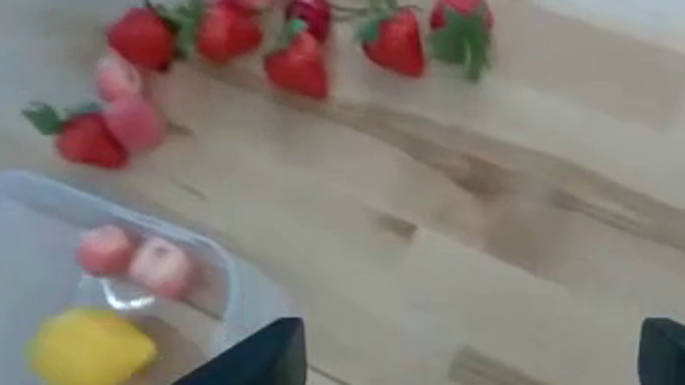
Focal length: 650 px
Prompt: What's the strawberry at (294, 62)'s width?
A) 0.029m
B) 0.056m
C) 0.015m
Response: A

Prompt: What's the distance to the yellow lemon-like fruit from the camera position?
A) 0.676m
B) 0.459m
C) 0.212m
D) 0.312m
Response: D

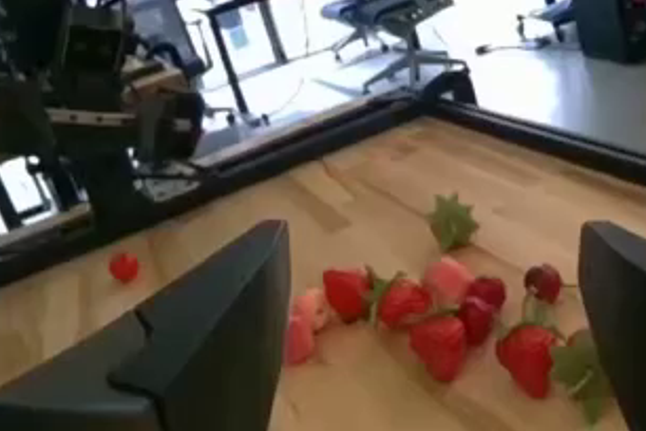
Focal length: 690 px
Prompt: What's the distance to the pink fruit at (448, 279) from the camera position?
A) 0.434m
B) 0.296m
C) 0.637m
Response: A

